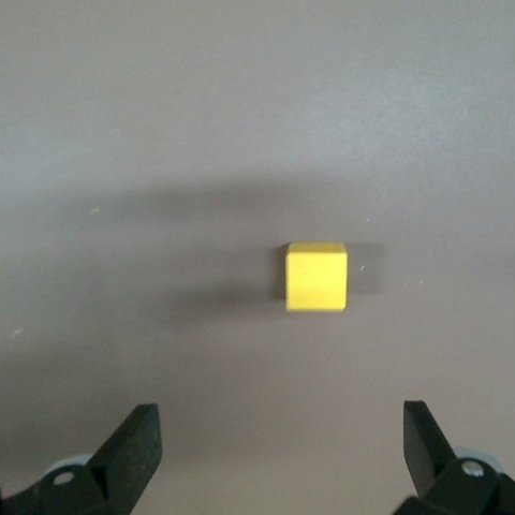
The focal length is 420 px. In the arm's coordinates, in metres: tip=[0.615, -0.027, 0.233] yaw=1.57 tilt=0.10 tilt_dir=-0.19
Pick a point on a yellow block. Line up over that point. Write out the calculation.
Yellow block: at (314, 263)
Spot straight below the gripper: (298, 283)
Error right in the image ≈ 0.014 m
Error up in the image ≈ 0.016 m
Image right, in the arm's axes = (cos(yaw), sin(yaw)) = (cos(1.57), sin(1.57)) = (0.001, 1.000)
Image up, in the arm's axes = (-sin(yaw), cos(yaw)) = (-1.000, 0.001)
Move = error right × image right + error up × image up = 0.014 × (0.001, 1.000) + 0.016 × (-1.000, 0.001) = (-0.016, 0.014) m
Goal = tip + move = (0.615, -0.027) + (-0.016, 0.014) = (0.599, -0.013) m
Length of the move = √((-0.016)² + 0.014²) = 0.021 m
Lined up before the move (within 0.02 m)? 0.021 ≥ 0.02, so no
